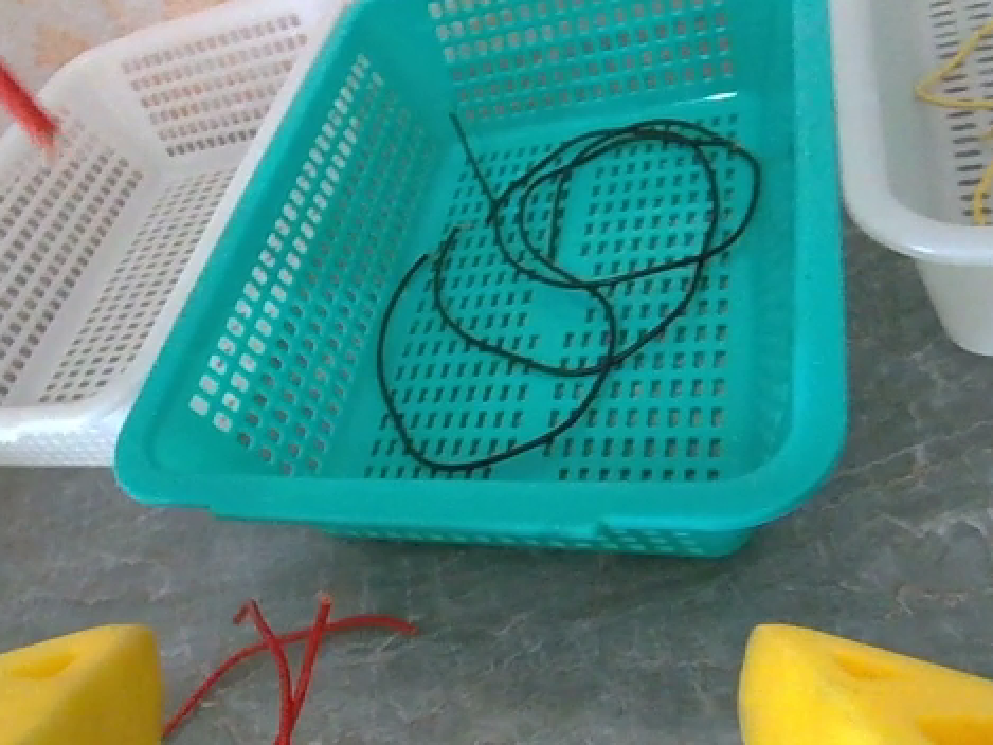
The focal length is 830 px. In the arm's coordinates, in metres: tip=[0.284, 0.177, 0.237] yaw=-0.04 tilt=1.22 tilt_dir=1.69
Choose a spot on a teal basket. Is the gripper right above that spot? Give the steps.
Teal basket: at (483, 511)
Where the gripper would land: below the picture
Offset right in the picture ≈ -0.039 m
Offset up in the picture ≈ 0.091 m
Picture right, in the arm's axes = (cos(yaw), sin(yaw)) = (cos(-0.04), sin(-0.04)) = (0.999, -0.040)
Picture up, in the arm's axes = (-sin(yaw), cos(yaw)) = (0.040, 0.999)
Move = offset right × picture right + offset up × picture up = -0.039 × (0.999, -0.040) + 0.091 × (0.040, 0.999) = (-0.035, 0.092) m
Target = tip + move = (0.284, 0.177) + (-0.035, 0.092) = (0.249, 0.269) m
Length of the move = √((-0.035)² + 0.092²) = 0.098 m
Lined up (within 0.02 m)? 0.098 ≥ 0.02, so no
